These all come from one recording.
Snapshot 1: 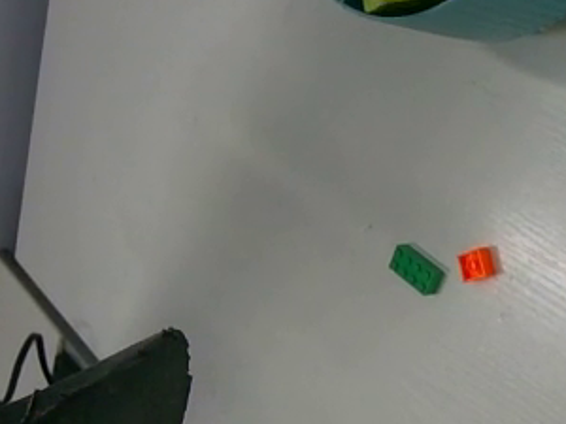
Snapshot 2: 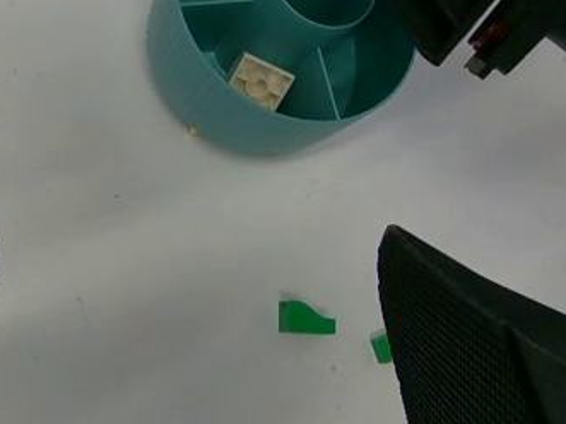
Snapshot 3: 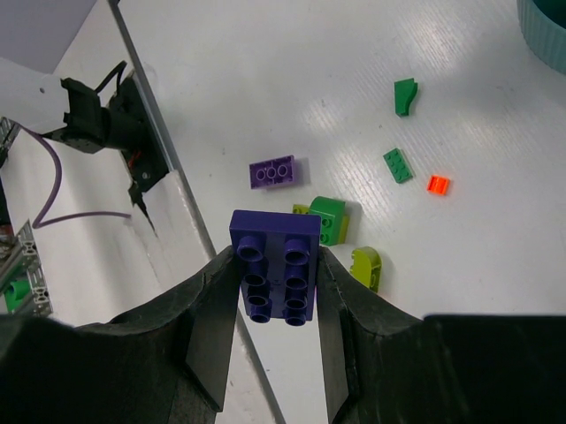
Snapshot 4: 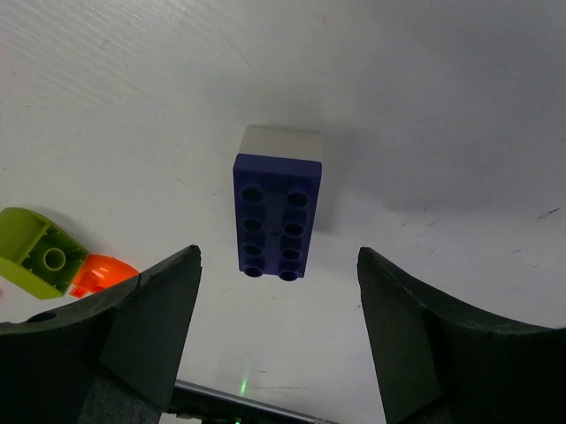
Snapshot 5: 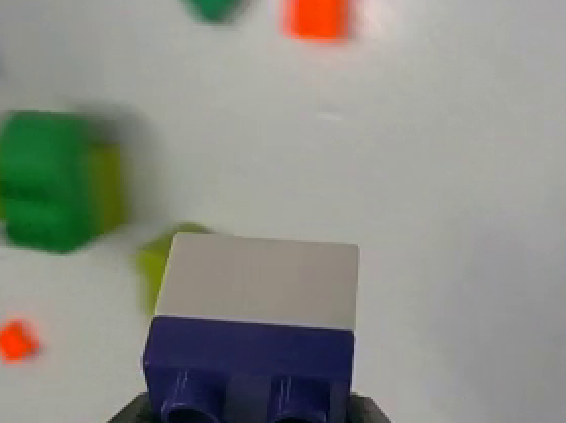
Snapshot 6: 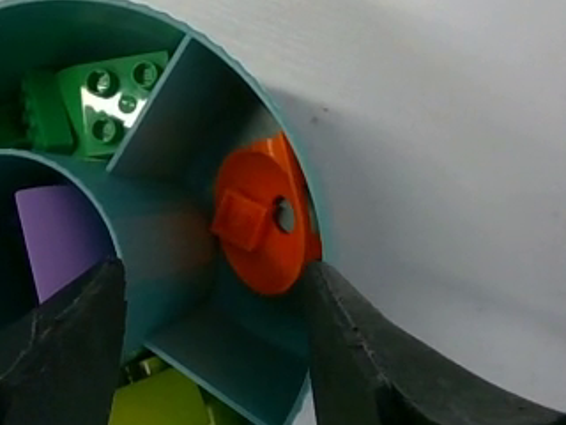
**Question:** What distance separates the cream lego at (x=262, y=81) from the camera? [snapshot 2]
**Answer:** Approx. 37.2 centimetres.

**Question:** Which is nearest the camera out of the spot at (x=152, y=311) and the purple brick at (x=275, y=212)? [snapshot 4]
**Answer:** The spot at (x=152, y=311).

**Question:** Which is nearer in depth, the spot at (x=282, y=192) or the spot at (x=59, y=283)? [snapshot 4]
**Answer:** The spot at (x=282, y=192).

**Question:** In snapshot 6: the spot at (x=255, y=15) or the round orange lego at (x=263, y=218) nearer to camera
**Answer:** The round orange lego at (x=263, y=218).

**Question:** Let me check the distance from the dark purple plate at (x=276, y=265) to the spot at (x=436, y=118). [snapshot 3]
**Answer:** Approx. 27.3 centimetres.

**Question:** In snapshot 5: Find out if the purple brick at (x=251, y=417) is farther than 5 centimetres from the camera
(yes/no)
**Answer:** Yes.

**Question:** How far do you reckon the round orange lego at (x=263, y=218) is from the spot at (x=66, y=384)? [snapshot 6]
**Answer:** Approx. 12.5 centimetres.

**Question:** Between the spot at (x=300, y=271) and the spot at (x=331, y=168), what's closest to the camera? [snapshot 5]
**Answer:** The spot at (x=300, y=271).

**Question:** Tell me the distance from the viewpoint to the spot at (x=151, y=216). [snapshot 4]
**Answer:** Approx. 18.7 centimetres.

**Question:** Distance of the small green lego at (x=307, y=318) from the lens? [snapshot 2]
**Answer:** Approx. 41.8 centimetres.

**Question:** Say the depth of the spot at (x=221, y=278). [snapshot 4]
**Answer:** Approx. 22.5 centimetres.

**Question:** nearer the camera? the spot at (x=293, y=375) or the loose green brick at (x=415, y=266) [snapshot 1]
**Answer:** The loose green brick at (x=415, y=266).

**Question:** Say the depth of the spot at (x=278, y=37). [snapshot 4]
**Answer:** Approx. 11.5 centimetres.

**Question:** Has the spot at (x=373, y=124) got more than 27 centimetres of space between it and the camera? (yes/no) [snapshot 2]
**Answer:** Yes.

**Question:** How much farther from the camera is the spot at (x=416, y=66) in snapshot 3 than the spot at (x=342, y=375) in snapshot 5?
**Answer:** 22.7 centimetres.

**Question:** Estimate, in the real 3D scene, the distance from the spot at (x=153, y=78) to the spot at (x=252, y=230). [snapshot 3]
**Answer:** Approx. 55.0 centimetres.

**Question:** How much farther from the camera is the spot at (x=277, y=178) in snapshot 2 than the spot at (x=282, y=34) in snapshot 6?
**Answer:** 17.7 centimetres.

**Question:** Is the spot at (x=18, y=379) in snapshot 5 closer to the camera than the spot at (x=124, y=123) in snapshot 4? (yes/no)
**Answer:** No.

